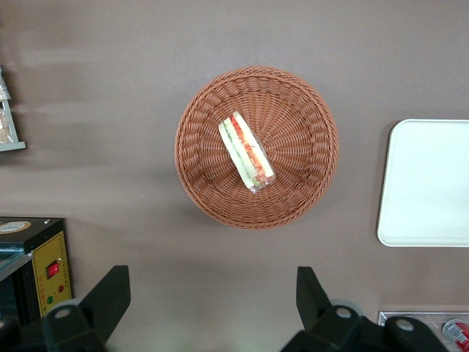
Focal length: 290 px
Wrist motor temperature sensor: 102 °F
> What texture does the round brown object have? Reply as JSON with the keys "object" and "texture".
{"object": "round brown basket", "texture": "woven"}
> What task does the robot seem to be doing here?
Moving a food item
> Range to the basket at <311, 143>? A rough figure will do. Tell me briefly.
I'd estimate 54 cm.
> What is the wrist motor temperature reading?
The wrist motor temperature reads 102 °F.
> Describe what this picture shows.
A wrapped sandwich lies in a round woven basket on a grey surface, with a pale tray to the right, a black and yellow device at the lower left and black gripper fingers at the bottom.
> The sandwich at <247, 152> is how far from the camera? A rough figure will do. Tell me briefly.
Close to 47 cm.
